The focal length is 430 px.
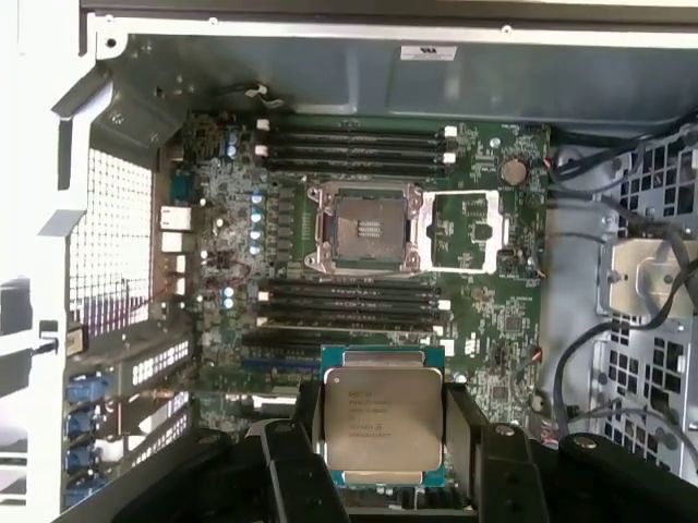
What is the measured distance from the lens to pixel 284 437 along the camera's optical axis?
10.3 centimetres

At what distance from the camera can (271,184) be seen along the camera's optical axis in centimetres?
35.4

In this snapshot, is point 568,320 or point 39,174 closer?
point 39,174

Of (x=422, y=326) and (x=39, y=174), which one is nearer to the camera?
(x=39, y=174)

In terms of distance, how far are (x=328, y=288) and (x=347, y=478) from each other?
0.20 metres

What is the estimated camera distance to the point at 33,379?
210 millimetres

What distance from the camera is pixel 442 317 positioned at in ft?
1.14

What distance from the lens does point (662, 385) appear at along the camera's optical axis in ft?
0.96

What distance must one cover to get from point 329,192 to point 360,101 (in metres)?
0.07

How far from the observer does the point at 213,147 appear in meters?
0.35

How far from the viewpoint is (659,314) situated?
266 millimetres

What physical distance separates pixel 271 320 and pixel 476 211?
7.39 inches

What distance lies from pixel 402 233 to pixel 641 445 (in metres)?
0.24

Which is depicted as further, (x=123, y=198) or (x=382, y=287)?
(x=382, y=287)

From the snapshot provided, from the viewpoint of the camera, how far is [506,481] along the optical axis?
0.09m

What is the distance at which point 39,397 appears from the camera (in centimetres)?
21.0

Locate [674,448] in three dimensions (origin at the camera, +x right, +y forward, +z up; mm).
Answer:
(213, 281, -120)

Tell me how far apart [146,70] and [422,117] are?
0.20m

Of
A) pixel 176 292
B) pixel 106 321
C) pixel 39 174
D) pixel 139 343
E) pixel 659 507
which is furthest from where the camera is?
pixel 176 292

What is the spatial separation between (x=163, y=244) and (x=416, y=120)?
22.1 cm

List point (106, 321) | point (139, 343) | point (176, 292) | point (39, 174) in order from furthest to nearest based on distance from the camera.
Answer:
point (176, 292), point (139, 343), point (106, 321), point (39, 174)

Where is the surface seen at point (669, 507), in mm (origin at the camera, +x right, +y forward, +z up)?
(60, 80, -45)

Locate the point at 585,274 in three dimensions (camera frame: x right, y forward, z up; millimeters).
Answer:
(200, 365, -6)
